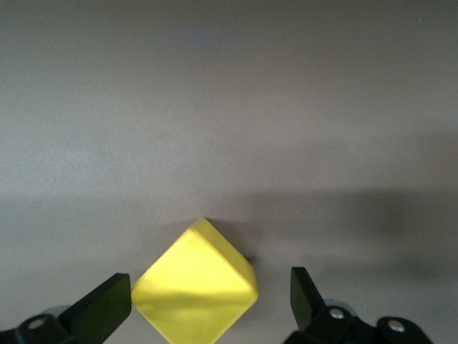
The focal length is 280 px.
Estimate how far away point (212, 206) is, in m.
0.189
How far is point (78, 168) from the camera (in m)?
0.190
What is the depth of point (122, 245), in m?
0.188
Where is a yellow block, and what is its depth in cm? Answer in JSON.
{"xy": [196, 290], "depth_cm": 14.0}
